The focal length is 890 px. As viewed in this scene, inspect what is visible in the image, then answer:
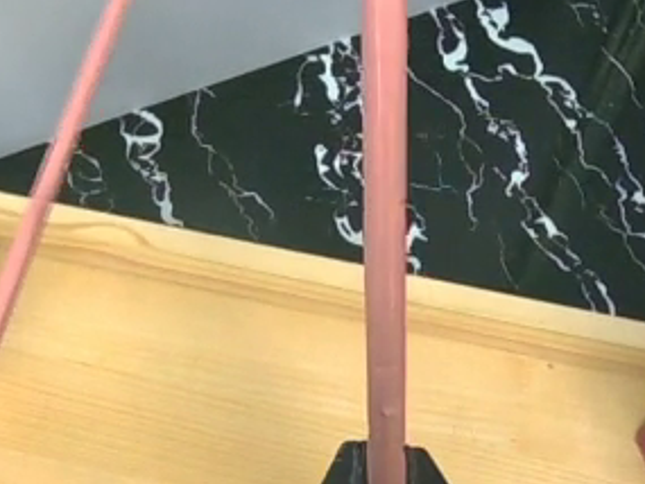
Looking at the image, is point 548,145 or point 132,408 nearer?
point 132,408

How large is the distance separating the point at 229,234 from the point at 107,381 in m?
0.119

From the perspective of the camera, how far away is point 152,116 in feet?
1.997

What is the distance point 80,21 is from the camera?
52.6 centimetres

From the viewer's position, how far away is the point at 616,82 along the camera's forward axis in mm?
614

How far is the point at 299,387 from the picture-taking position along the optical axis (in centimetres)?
51.7

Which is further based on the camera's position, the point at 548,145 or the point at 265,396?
the point at 548,145

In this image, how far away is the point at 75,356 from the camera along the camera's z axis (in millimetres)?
529

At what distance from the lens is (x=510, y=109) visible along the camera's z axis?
60.6 cm

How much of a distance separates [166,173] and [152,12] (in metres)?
0.101

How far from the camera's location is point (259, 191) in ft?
1.912

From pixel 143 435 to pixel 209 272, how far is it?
0.101 metres

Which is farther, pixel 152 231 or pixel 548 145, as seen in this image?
pixel 548 145

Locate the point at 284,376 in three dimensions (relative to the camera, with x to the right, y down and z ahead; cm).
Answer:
(-2.2, 8.0, 52.0)

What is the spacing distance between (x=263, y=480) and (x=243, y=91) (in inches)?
10.42

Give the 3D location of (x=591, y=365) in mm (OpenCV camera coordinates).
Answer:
(160, 73, 511)

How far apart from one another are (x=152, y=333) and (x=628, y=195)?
316 mm

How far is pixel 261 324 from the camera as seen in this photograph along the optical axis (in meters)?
0.535

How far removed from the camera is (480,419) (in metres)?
0.506

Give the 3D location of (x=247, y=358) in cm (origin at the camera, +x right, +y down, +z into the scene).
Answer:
(-4.4, 6.9, 52.6)

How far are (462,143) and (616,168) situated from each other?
104mm
